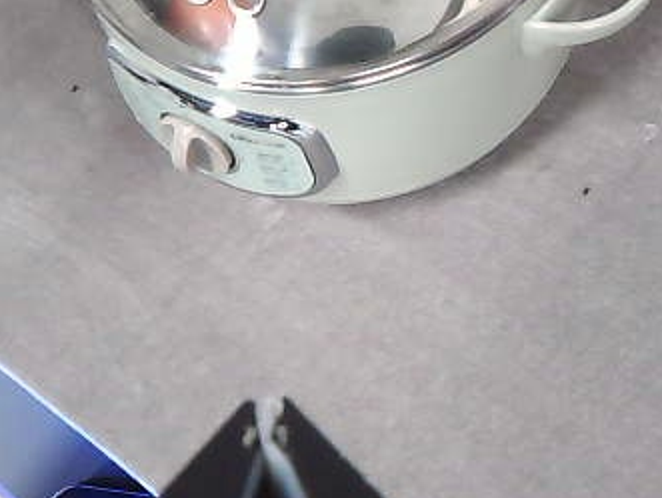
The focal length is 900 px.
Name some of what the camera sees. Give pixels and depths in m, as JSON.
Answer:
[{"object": "pot", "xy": [413, 141], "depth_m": 0.409}]

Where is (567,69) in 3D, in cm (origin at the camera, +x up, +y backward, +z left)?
(9.8, -50.3, -12.8)

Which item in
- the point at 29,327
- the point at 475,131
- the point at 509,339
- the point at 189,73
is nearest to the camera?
the point at 189,73

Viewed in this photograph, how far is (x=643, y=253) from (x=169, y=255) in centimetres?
24.6

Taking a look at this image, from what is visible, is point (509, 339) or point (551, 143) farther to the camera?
point (551, 143)

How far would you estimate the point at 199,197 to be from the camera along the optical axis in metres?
0.503

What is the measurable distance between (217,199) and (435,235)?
12.2cm

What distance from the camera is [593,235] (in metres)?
0.470

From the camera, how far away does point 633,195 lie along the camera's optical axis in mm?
475

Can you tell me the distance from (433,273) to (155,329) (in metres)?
0.151

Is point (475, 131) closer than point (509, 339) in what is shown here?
Yes

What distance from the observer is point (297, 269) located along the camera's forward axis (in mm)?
482

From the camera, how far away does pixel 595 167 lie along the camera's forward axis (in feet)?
1.582

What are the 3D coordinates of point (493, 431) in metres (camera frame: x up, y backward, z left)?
(-0.088, -0.443, -0.078)

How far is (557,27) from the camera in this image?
1.231 feet

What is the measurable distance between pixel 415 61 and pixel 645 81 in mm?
189

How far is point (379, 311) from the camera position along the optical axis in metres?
0.470

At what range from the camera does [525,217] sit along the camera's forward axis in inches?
18.79
